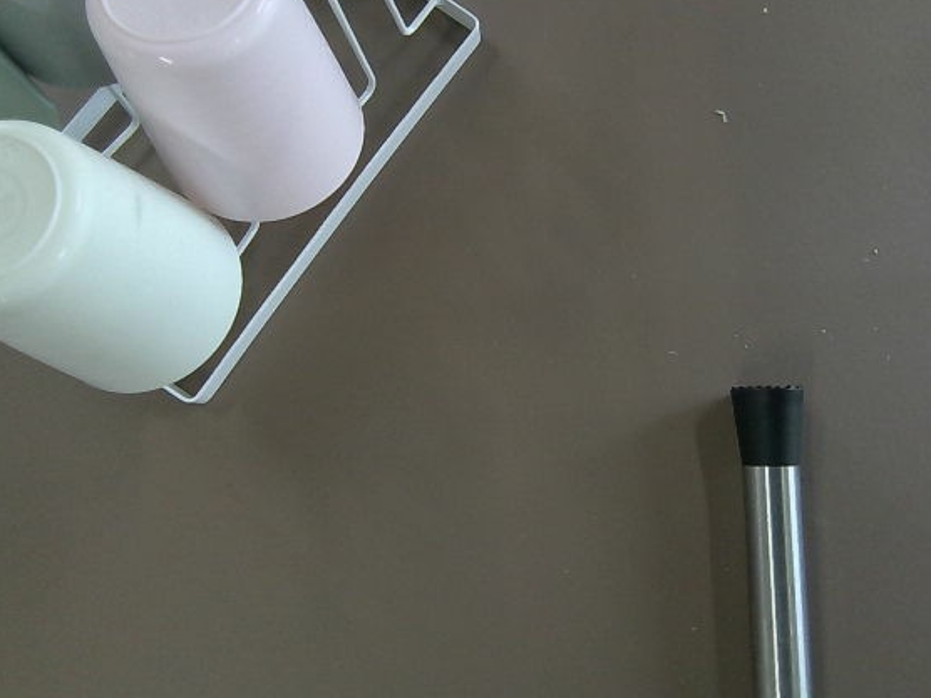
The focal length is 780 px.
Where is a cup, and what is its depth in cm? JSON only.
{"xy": [116, 278], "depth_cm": 22.5}
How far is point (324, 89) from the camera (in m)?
0.259
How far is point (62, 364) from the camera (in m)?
0.243
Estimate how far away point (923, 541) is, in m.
0.361
